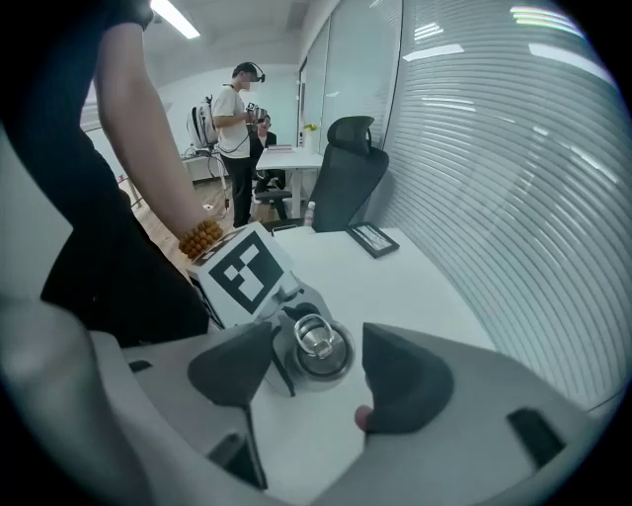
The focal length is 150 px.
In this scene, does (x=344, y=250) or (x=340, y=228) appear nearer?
(x=344, y=250)

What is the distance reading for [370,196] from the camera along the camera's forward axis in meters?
0.74

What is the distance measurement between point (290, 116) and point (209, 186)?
93.84 inches

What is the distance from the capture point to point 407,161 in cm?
46.8

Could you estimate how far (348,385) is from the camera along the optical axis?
18.2 cm

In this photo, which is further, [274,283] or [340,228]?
[340,228]

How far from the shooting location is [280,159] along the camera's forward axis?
1.11m

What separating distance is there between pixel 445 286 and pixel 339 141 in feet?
2.52

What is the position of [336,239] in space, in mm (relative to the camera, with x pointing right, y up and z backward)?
(59, 33, -445)

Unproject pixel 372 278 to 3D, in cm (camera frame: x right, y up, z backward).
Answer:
(13.6, -6.7, -34.6)

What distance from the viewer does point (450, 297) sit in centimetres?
30.5

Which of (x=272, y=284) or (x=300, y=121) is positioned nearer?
(x=272, y=284)

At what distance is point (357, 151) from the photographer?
0.57 metres

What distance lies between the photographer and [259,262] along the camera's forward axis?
0.424 ft

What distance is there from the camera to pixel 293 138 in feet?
9.53

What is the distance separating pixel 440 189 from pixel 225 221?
2226 mm

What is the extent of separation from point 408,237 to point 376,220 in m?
0.22

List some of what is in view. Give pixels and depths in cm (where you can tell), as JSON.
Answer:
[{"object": "black office chair", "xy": [348, 169], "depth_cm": 65.8}, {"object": "standing person", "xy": [234, 118]}]
